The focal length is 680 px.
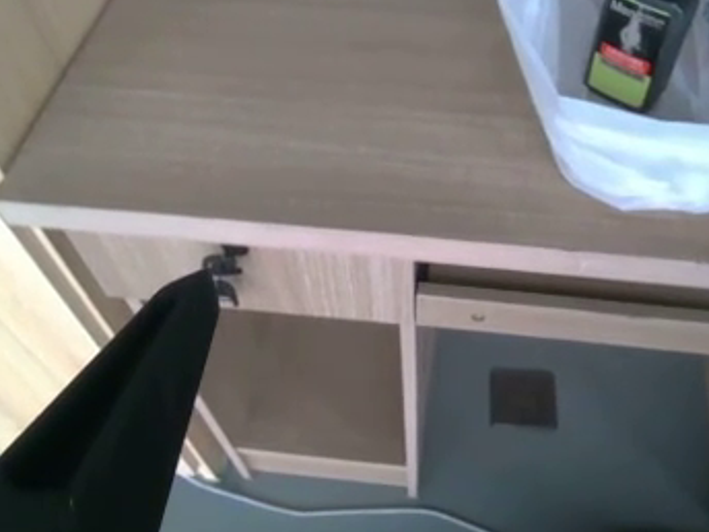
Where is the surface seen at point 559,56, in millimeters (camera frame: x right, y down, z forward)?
(162, -164, 533)

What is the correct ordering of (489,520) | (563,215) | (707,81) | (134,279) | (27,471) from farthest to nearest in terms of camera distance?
(489,520), (134,279), (707,81), (563,215), (27,471)

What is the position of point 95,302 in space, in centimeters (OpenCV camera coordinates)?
(-23.8, 3.5, 65.3)

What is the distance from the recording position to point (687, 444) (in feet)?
3.428

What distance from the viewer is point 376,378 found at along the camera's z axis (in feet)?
3.364

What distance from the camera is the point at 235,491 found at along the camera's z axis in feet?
3.504

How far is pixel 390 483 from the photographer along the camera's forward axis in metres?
1.039

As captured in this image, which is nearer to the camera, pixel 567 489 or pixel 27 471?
pixel 27 471

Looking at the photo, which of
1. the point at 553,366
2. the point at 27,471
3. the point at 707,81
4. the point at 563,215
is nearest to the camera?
the point at 27,471

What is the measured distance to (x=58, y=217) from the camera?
50.9cm

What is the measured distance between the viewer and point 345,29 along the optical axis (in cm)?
60.6

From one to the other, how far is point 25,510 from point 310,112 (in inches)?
19.18

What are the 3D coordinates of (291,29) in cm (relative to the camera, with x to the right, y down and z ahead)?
(-5.2, -20.3, 60.9)

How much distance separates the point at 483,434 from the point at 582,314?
0.608 m

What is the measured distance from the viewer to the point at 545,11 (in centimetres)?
50.9

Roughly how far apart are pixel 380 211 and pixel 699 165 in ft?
0.686

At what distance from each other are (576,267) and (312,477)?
73.3 cm

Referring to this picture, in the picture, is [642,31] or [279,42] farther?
[279,42]

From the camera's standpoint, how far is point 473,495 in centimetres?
102.8

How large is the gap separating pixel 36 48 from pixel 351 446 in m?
0.639

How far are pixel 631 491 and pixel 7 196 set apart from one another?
3.067ft

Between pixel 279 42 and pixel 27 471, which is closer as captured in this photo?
pixel 27 471

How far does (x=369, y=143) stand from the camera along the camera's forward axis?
0.520m
